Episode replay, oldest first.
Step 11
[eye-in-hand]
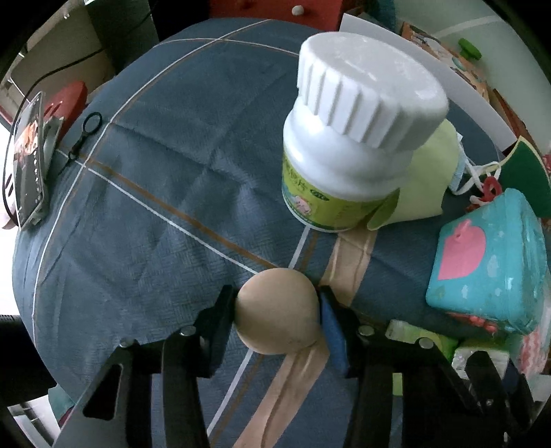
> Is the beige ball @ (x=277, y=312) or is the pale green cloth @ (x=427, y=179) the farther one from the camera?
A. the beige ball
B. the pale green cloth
B
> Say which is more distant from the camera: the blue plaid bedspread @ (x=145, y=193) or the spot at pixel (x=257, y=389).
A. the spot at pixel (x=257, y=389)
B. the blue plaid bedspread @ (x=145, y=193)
B
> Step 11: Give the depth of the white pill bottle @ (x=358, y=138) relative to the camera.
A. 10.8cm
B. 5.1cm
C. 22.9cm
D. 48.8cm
B
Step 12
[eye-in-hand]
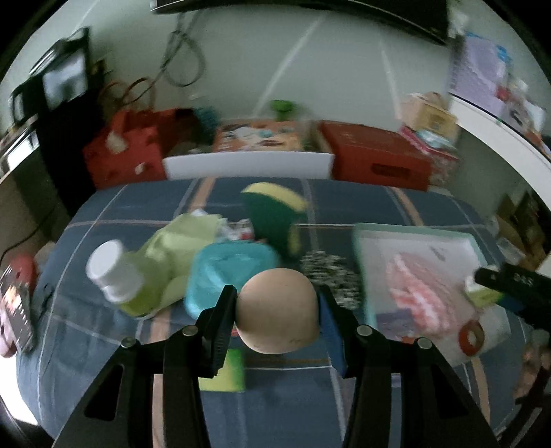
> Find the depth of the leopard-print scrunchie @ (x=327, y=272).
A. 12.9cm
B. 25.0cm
B
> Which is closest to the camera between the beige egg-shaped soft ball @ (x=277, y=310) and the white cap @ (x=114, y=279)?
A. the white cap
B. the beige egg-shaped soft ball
B
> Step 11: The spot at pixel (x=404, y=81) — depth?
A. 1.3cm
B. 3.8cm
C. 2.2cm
B
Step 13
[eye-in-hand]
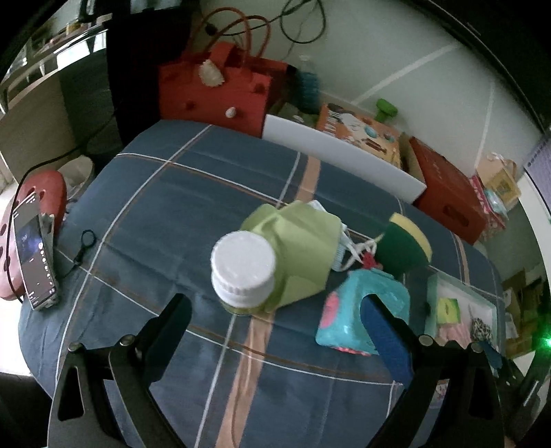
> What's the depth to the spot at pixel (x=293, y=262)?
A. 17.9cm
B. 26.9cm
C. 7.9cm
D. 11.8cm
B
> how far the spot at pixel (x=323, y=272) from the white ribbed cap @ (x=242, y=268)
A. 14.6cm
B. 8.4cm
A
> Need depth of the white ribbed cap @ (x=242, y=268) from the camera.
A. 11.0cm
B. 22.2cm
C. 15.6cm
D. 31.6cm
C
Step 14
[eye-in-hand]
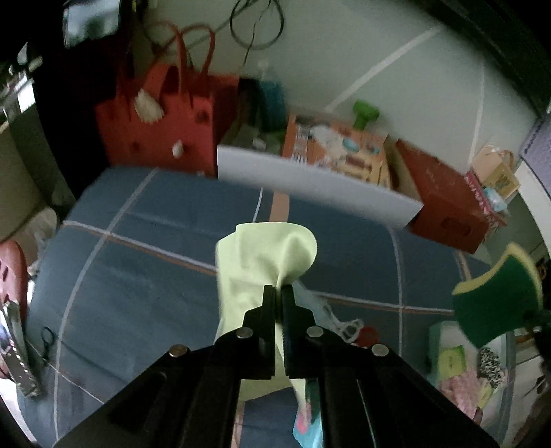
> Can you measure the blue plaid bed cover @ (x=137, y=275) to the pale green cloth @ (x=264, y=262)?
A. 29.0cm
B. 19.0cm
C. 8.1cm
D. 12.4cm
B
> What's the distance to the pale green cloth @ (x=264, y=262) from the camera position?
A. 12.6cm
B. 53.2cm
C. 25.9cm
A
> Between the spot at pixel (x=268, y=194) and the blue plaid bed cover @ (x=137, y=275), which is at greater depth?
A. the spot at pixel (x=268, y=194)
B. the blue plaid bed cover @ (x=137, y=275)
A
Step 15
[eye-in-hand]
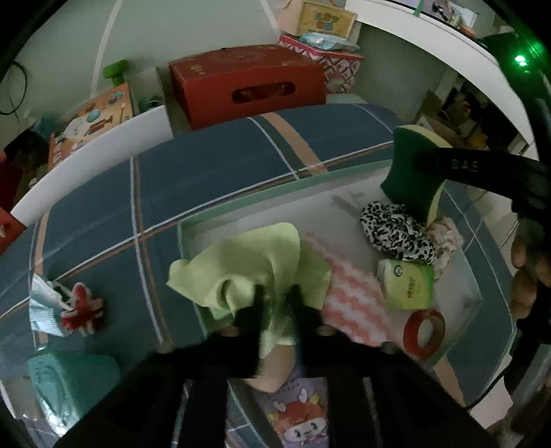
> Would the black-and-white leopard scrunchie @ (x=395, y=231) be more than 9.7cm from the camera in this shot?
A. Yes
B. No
A
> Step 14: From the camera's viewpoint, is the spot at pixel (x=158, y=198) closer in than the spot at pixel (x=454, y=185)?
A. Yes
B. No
A
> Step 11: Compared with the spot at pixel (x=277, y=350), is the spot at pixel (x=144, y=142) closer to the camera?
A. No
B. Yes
A
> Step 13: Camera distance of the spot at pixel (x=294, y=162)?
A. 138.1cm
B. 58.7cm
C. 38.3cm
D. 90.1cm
C
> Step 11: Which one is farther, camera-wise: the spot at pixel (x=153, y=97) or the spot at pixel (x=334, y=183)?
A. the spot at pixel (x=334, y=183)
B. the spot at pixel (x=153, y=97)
B
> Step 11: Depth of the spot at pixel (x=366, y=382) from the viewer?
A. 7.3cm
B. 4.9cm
B
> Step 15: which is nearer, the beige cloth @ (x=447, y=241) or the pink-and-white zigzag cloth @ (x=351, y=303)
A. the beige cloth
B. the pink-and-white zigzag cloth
B
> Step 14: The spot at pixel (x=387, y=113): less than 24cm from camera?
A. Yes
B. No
B
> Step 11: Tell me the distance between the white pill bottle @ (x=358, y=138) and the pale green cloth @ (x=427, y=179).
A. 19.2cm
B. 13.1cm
B
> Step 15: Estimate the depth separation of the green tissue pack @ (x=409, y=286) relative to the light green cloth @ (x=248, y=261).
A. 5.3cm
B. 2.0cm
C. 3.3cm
C
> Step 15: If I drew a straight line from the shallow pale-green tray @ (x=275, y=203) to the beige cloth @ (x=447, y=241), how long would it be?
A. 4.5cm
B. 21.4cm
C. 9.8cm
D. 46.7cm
B
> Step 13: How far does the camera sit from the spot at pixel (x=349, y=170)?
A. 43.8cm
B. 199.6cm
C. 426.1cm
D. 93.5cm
A
